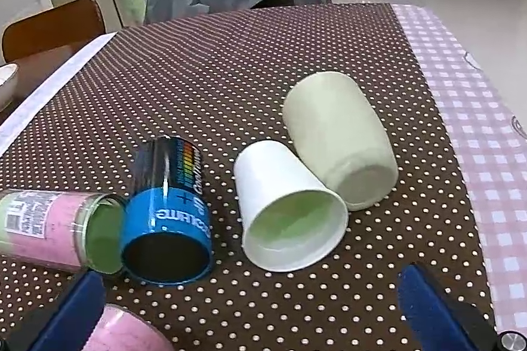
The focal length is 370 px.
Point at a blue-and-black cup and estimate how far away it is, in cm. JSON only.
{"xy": [169, 214], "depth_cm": 24.2}
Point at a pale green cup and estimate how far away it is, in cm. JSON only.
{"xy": [339, 139], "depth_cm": 26.5}
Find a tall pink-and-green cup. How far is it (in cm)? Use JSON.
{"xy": [52, 228], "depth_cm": 24.8}
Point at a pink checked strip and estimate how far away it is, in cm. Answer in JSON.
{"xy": [518, 184], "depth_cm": 27.5}
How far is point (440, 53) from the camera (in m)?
0.471
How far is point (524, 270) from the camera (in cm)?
21.4
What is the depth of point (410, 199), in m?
0.291
